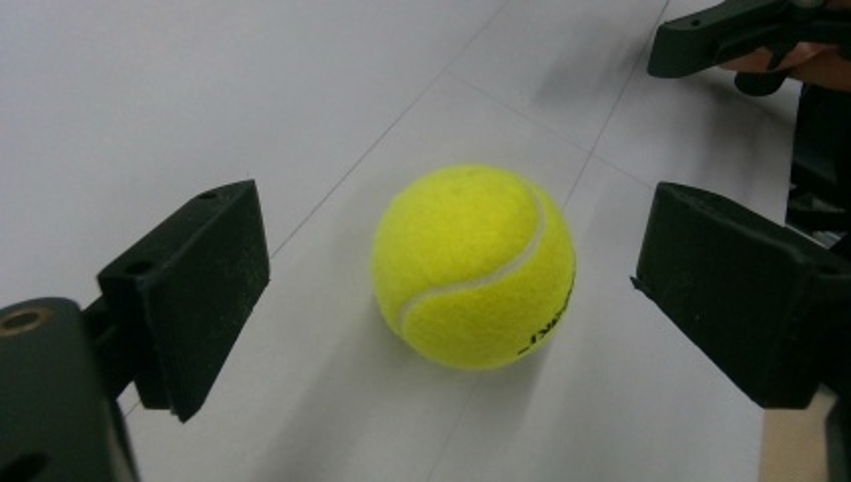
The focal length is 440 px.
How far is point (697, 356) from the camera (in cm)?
18.5
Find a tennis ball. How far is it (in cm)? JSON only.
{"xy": [474, 260], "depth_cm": 11.7}
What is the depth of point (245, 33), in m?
0.227
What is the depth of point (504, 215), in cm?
12.2
